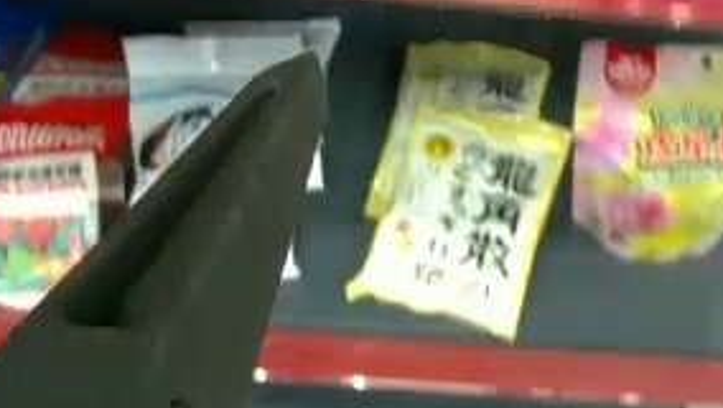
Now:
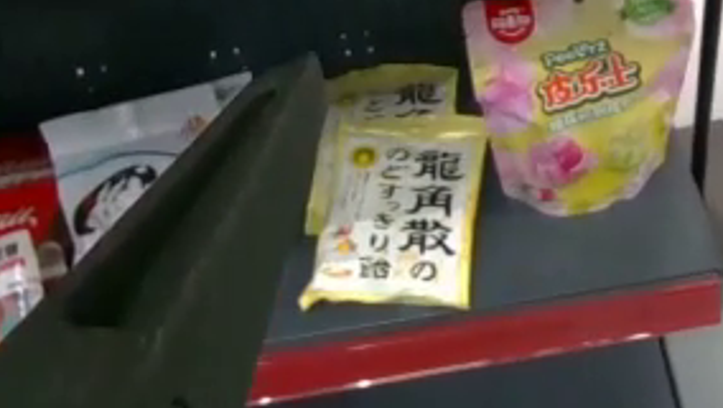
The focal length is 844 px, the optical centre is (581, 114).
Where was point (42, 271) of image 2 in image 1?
[101, 193]
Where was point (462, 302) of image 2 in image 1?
[509, 334]
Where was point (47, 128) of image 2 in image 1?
[129, 44]
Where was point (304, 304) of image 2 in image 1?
[350, 295]
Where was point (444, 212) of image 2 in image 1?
[509, 229]
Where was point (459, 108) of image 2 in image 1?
[544, 113]
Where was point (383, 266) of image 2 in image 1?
[437, 276]
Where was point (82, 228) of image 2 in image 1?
[147, 161]
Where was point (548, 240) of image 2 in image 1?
[607, 283]
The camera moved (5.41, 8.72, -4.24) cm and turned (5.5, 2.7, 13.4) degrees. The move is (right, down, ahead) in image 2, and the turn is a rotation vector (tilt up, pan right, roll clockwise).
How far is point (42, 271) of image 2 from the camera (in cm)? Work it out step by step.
Match in image 1: (101, 193)
Lens distortion: small
Corrected for the turn = (101, 193) rotated by (-5.5, -2.7, -13.4) degrees = (80, 399)
Parallax in y = 399 - 271 = 128 px
Pixels from centre = 399 - 114 = 285 px
Depth = (focal length · move down - pixels from centre · move ahead) / parallax = (844 · 8.72 - 285 · (-4.24)) / 128 = (7359.68 - (-1208.4)) / 128 = 8568.08 / 128 = 66.9 cm
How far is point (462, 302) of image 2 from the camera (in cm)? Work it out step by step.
Match in image 1: (509, 334)
Lens distortion: small
Corrected for the turn = (509, 334) rotated by (-5.5, -2.7, -13.4) degrees = (531, 439)
Parallax in y = 439 - 302 = 137 px
Pixels from centre = 439 - 114 = 325 px
Depth = (focal length · move down - pixels from centre · move ahead) / parallax = (844 · 8.72 - 325 · (-4.24)) / 137 = (7359.68 - (-1378)) / 137 = 8737.68 / 137 = 63.8 cm
